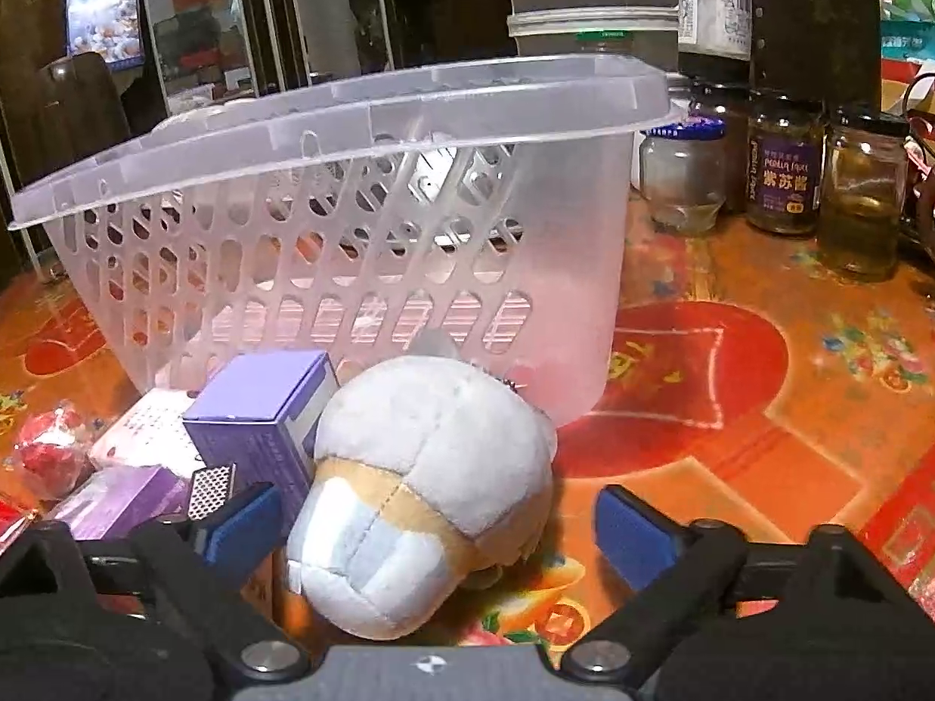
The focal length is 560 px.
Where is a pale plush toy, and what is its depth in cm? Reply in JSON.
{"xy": [431, 488], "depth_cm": 13.1}
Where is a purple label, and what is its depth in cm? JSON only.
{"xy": [784, 171], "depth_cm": 31.8}
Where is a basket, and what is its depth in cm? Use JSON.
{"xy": [351, 215], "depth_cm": 16.4}
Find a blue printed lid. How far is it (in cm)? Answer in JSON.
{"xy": [716, 126], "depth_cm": 32.6}
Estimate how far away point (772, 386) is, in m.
0.218
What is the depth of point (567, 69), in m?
0.268
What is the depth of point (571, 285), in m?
0.173
